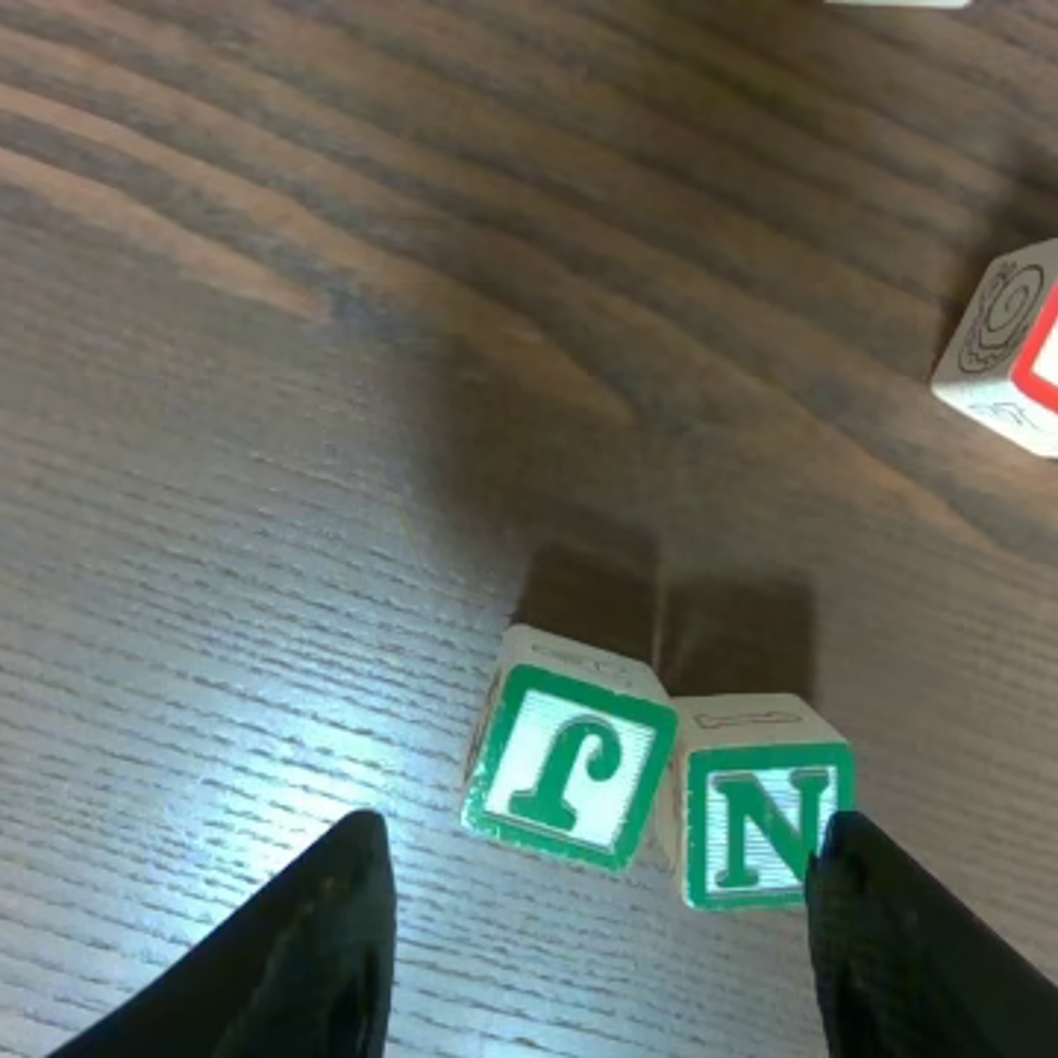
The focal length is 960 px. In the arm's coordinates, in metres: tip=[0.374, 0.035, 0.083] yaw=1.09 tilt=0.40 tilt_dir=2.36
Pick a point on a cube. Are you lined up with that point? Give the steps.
Cube: pixel (571, 745)
Where the gripper would land: (541, 709)
Offset right in the image: about 0.005 m
Offset up in the image: about -0.006 m
Image right, in the arm's axes = (cos(yaw), sin(yaw)) = (cos(1.09), sin(1.09)) = (0.462, 0.887)
Image up, in the arm's axes = (-sin(yaw), cos(yaw)) = (-0.887, 0.462)
Move = offset right * image right + offset up * image up = 0.005 * (0.462, 0.887) + (-0.006) * (-0.887, 0.462) = (0.008, 0.002) m
New position = tip + move = (0.374, 0.035) + (0.008, 0.002) = (0.382, 0.037) m
Length of the move = sqrt(0.008^2 + 0.002^2) = 0.008 m
Lined up (within 0.02 m)? 0.008 < 0.02, so yes
